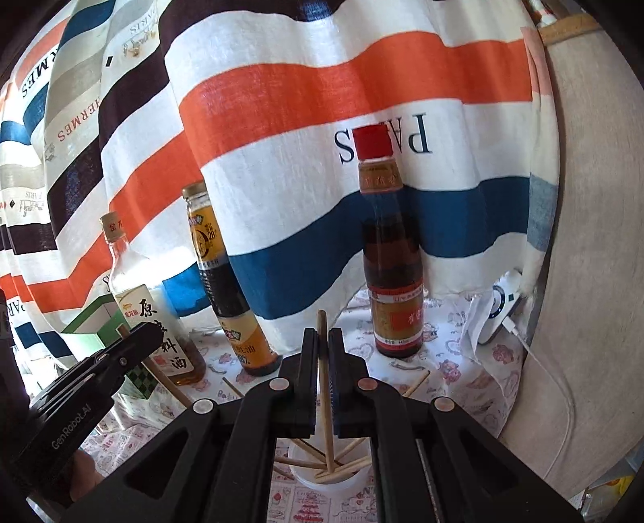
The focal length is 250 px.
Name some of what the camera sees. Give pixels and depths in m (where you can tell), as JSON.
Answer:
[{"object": "desk", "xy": [455, 374], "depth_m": 0.234}, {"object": "white cup", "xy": [322, 480]}]

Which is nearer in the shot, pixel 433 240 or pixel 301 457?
pixel 433 240

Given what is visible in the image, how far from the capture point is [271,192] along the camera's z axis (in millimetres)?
172

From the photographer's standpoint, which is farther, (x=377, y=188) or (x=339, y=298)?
(x=339, y=298)

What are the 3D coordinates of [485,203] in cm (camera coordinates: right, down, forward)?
(15.3, -6.3, 18.8)

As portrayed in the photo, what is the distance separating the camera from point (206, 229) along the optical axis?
223 mm

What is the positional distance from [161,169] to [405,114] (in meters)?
0.255

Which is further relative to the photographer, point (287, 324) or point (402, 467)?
point (287, 324)

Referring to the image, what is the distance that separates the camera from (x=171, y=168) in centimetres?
22.1

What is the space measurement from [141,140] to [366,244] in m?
0.284

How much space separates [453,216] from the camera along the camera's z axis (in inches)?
7.38

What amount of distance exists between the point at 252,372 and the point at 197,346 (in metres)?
0.141

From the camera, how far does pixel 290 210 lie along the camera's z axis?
0.185 meters

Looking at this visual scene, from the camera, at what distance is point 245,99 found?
14.0cm

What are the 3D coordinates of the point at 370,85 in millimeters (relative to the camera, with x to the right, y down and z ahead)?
(46, -174, 180)

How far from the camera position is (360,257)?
27.2 cm

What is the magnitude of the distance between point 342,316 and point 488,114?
0.311m

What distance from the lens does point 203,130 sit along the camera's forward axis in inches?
5.66
